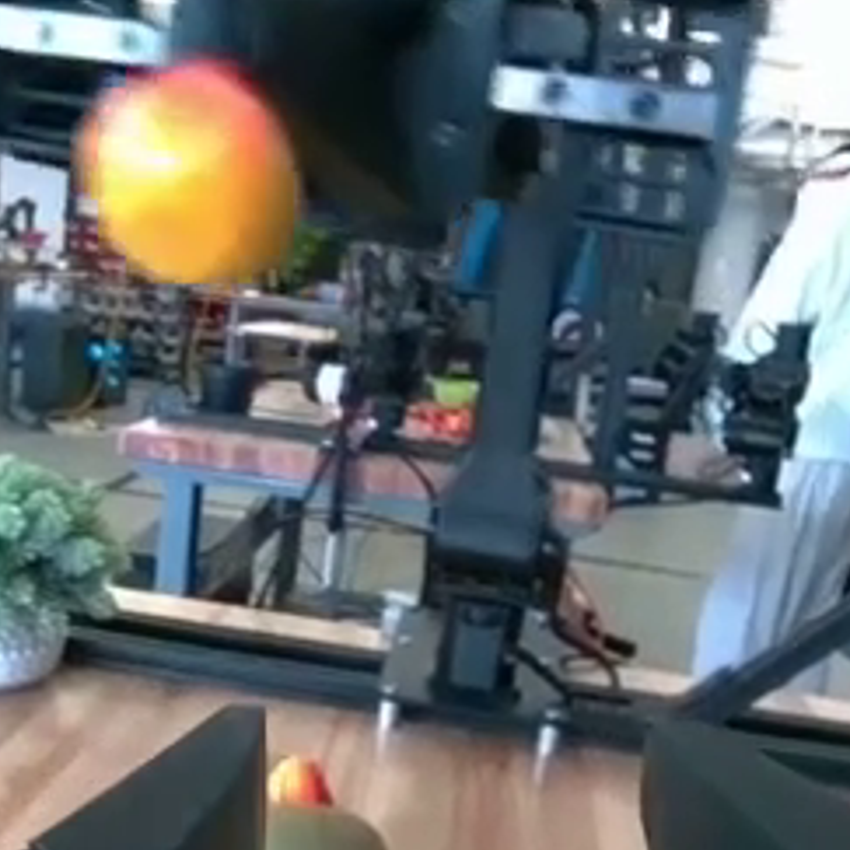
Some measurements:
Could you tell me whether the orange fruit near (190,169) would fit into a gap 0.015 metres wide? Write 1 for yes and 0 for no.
0
